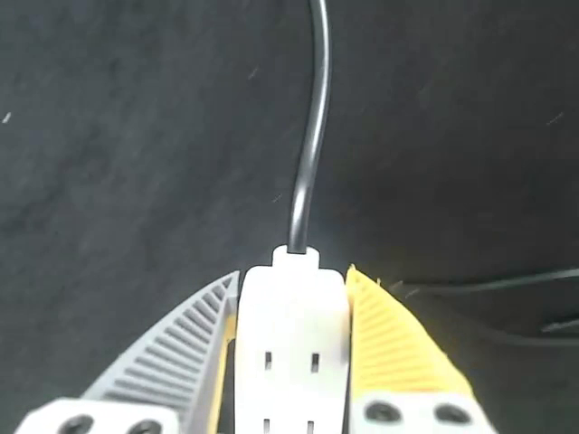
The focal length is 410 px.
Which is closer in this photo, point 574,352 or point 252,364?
point 252,364

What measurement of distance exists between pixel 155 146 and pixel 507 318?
0.637 ft

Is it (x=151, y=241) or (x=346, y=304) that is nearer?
(x=346, y=304)

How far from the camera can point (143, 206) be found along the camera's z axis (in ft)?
0.62

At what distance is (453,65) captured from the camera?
171mm

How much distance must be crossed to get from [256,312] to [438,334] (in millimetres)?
140

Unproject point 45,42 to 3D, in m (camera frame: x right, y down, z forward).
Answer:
(-0.094, -0.068, 0.165)

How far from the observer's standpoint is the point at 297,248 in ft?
0.40

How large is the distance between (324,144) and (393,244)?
0.06m

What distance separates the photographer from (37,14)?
161mm

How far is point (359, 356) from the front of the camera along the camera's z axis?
0.10 metres

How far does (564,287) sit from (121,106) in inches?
9.01

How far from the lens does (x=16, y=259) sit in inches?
7.73

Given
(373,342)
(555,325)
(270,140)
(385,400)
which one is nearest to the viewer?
(385,400)

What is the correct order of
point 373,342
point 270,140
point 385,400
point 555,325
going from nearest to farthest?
point 385,400
point 373,342
point 270,140
point 555,325

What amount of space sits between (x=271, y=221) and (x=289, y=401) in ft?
0.29

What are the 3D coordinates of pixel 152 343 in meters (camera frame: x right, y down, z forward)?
(-0.029, 0.029, 0.093)

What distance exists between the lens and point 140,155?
0.18 meters

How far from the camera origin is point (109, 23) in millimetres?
163

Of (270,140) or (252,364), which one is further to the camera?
(270,140)

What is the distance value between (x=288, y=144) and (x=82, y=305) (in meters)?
0.13

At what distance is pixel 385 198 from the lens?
190mm

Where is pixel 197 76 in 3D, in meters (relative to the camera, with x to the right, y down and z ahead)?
(-0.034, -0.056, 0.170)
